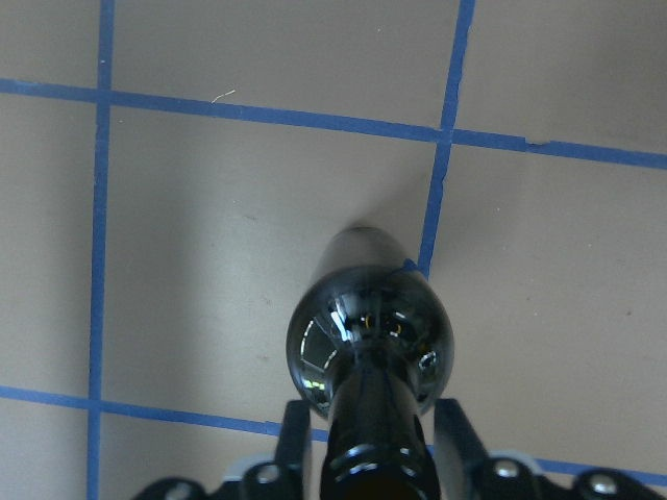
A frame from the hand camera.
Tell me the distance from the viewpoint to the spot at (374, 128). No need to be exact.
Looking through the camera, the spot at (374, 128) is about 33 centimeters away.

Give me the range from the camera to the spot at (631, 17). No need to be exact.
The image puts the spot at (631, 17) at a depth of 31 centimeters.

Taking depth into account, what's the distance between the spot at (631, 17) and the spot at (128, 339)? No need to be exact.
The distance from the spot at (631, 17) to the spot at (128, 339) is 42 centimeters.

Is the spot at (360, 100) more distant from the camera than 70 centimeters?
No.

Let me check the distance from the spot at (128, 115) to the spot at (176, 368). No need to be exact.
A string stretched from the spot at (128, 115) to the spot at (176, 368) would measure 19 centimeters.

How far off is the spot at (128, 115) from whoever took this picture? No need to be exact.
The image puts the spot at (128, 115) at a depth of 34 centimeters.

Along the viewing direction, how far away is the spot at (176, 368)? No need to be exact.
As far as I can tell, the spot at (176, 368) is 38 centimeters from the camera.

